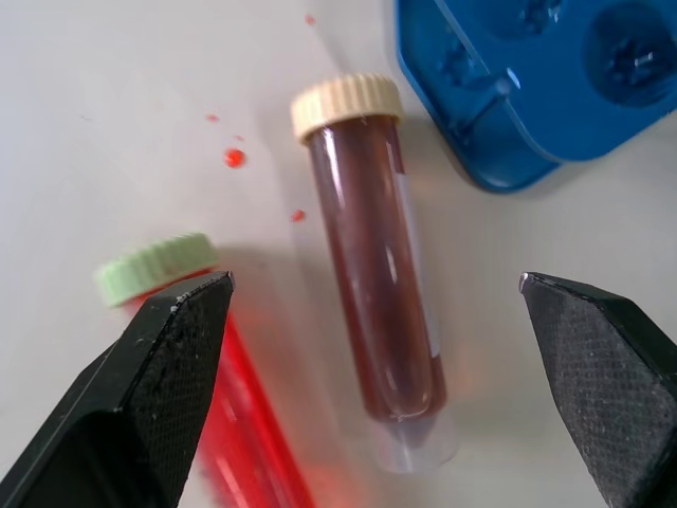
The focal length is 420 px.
Any idea how far the green cap at <159, 267> is from the spot at <248, 458>, in millimeters? 65 millimetres
Can you measure the spot at <282, 447> to the cream cap at <348, 104>, in millimeters? 112 millimetres
Depth to the cream cap at <348, 104>, please. I need it in millimeters. 126 millimetres
Tell me the distance from the camera to the spot at <412, 351>. I need it in millimeters. 131 millimetres
Does the green cap at <159, 267> lie beyond 270 millimetres of the camera? True or false? false
Give the depth of the spot at <162, 268> relative to the camera. I need it in millimeters. 122 millimetres
